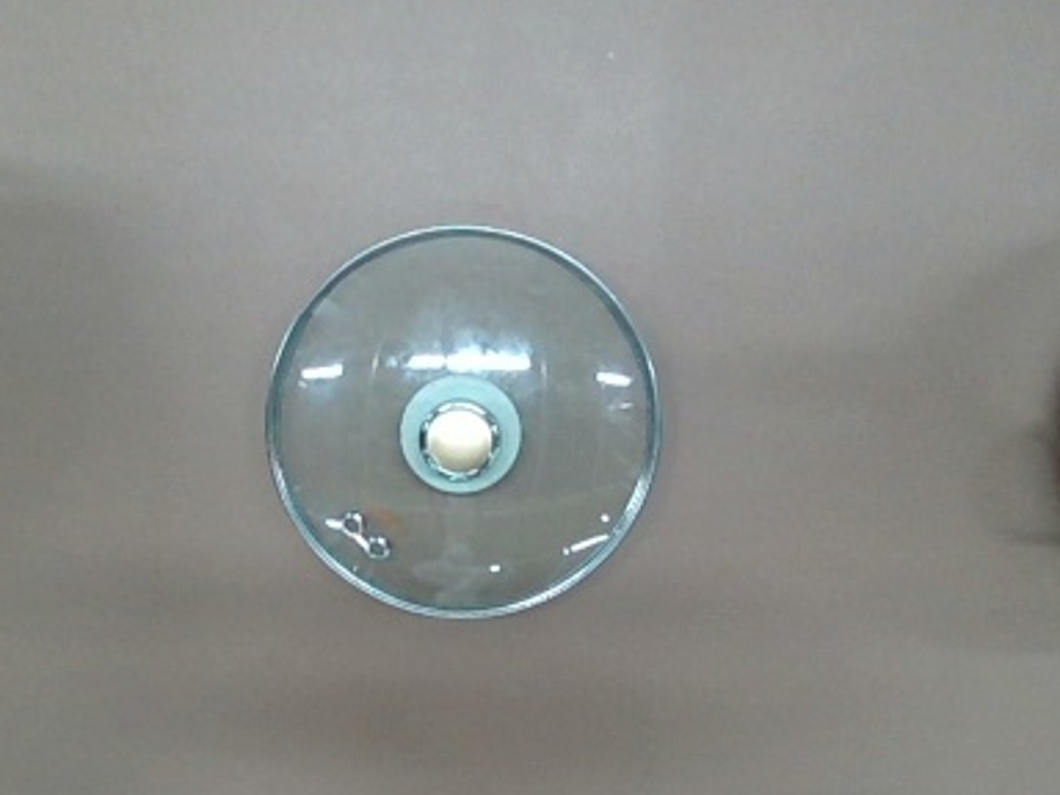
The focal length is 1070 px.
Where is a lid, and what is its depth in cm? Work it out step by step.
Position in the image: (462, 398)
Edge pixels: (269, 422), (658, 422)
Apparent size = 658 - 269 = 389 px
Physical size ≈ 23.8 cm
Depth = focal length * physical size / apparent size = 1070 * 23.8 / 389 = 65.5 cm
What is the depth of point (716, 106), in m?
0.63
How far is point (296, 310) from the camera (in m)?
0.65
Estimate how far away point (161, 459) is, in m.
0.66
